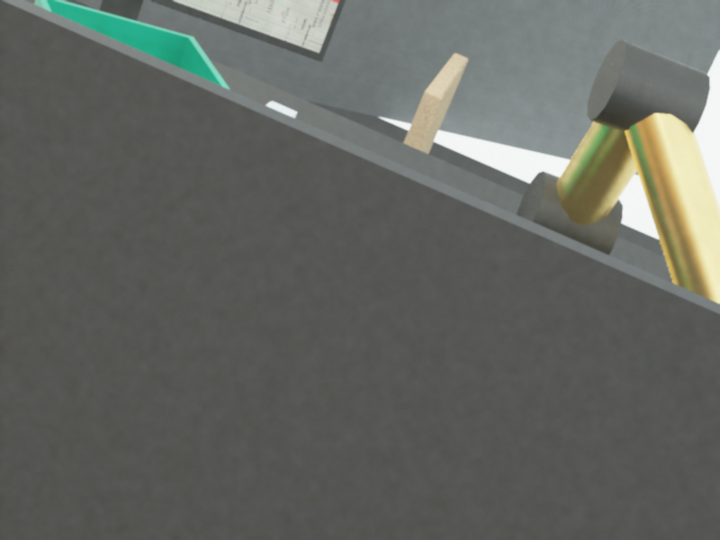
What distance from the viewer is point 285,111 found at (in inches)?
72.03

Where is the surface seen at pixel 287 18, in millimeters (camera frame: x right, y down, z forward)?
(-106, -367, 1952)

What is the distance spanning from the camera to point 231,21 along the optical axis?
1947 mm

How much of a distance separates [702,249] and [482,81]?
4.841 meters

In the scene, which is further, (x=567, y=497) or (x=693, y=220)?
(x=693, y=220)

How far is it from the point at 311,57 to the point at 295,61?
12.106ft

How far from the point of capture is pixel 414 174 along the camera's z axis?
78.9 cm

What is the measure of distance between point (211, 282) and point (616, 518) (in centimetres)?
28.7

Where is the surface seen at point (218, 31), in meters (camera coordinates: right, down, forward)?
(-0.571, -0.959, 5.395)

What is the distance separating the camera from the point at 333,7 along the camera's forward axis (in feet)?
6.403

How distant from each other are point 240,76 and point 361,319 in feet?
4.917

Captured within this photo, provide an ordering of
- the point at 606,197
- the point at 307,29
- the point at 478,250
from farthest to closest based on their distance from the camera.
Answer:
the point at 307,29, the point at 606,197, the point at 478,250

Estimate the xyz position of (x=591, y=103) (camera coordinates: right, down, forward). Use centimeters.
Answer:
(24.6, -17.7, 141.8)

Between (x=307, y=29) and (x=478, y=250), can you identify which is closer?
(x=478, y=250)

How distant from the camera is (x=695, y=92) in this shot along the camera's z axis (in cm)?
136.6

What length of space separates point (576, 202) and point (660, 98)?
0.538 feet

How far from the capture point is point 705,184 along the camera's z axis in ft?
4.456

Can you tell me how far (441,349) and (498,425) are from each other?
0.059 m

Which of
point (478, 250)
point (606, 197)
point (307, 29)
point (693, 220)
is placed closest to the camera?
point (478, 250)

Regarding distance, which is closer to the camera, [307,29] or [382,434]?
[382,434]

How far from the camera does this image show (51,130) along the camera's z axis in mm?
810

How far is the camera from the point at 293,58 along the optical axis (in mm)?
5611

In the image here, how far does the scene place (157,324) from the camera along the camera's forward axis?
0.837m
